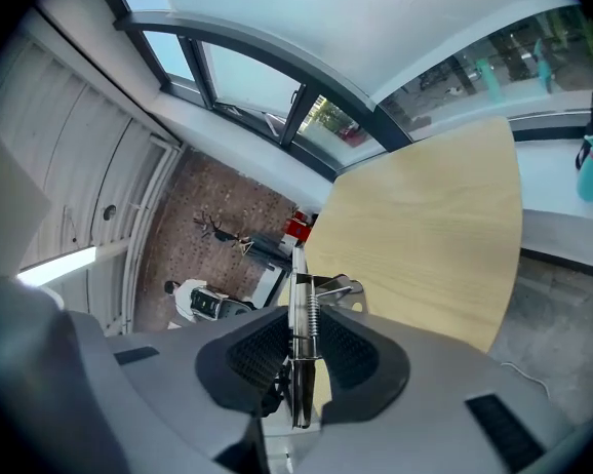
Query: Is the spot at pixel column 261, row 179 in front of the spot at pixel column 368, row 152, as seen from the camera? Return a boolean.
Result: false
Query: How far is the spot at pixel column 368, row 152 located from the spot at pixel column 261, row 179? (in meters) Leave out the unit.
Result: 1.54
Query: If I'm looking through this camera, how far away is the spot at pixel column 220, row 122? (in meters) Leave out the unit.
Result: 1.26
